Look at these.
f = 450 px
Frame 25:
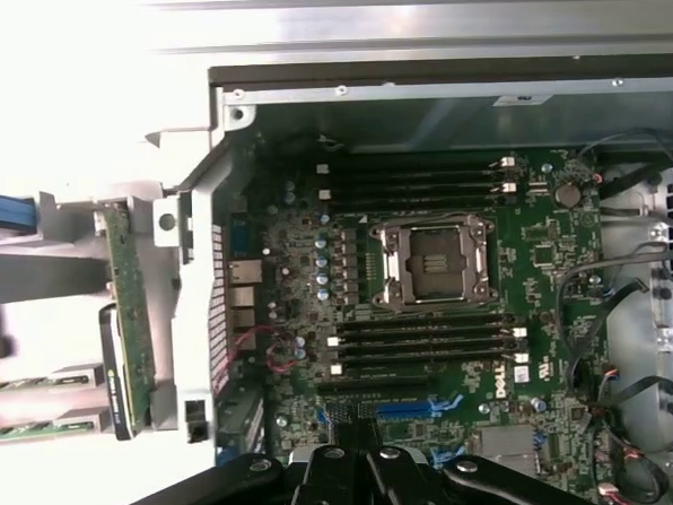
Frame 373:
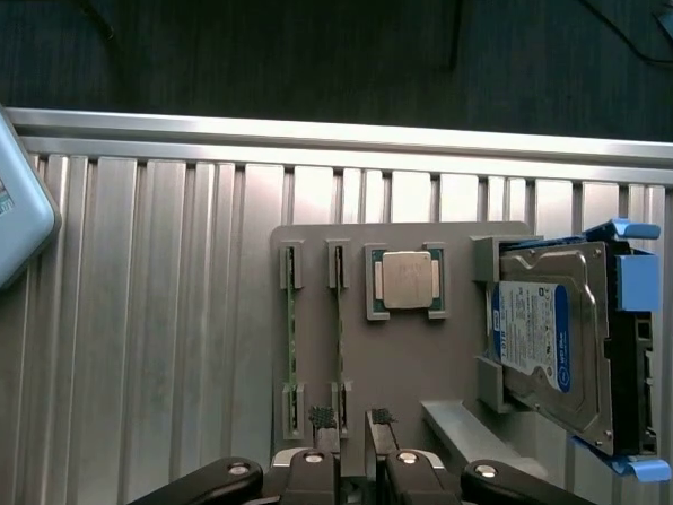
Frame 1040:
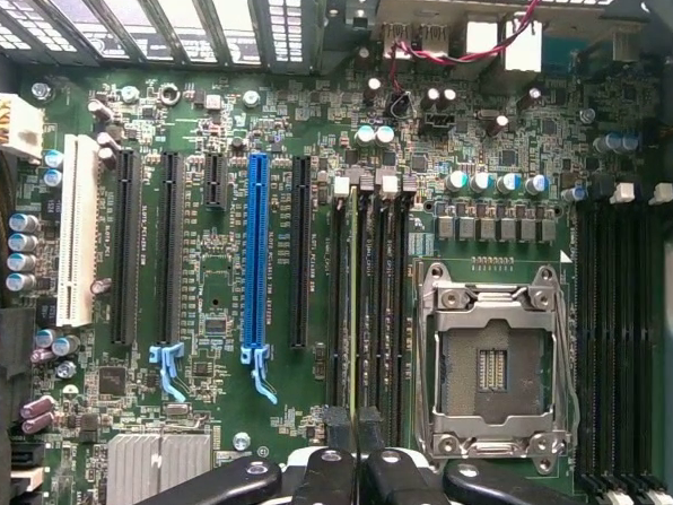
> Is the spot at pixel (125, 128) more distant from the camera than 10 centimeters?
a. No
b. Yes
b. Yes
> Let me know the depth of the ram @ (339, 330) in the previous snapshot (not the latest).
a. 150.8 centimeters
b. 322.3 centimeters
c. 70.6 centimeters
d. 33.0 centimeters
d. 33.0 centimeters
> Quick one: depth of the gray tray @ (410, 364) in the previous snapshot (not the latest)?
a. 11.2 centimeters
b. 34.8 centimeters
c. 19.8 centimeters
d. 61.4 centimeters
b. 34.8 centimeters
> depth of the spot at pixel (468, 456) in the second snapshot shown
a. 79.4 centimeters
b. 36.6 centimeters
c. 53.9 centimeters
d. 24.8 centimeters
d. 24.8 centimeters
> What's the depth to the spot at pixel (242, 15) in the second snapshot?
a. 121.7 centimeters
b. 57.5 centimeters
a. 121.7 centimeters
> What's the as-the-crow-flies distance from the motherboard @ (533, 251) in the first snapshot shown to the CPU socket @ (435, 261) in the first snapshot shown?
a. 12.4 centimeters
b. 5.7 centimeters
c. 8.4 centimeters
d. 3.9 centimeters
c. 8.4 centimeters
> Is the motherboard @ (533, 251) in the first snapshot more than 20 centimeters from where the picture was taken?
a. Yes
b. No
a. Yes
